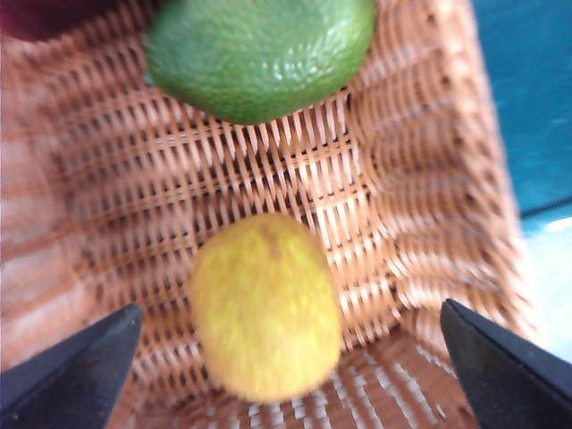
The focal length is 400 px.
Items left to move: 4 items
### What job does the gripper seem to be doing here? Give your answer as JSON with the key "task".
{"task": "picking up or placing produce-like items in a basket"}

### What's the range from the camera to the surface at (328, 357) (mm)?
approx. 150 mm

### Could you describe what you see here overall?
A woven, light brown basket fills most of the view, with a round yellow-orange item, a shiny green item and part of a dark red one inside. Two dark gripper fingers reach in from the lower corners, and a teal area shows on the right.

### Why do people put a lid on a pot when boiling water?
A lid keeps heat in, so the water boils faster.

### Tell me the distance from the camera to the golden fruit near (265, 308). (in mm)
approx. 143 mm

### Depth estimate for the surface at (404, 214), please. (in mm)
approx. 165 mm

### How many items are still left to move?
There are 4 items left to move.

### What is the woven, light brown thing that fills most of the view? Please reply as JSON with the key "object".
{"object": "basket"}

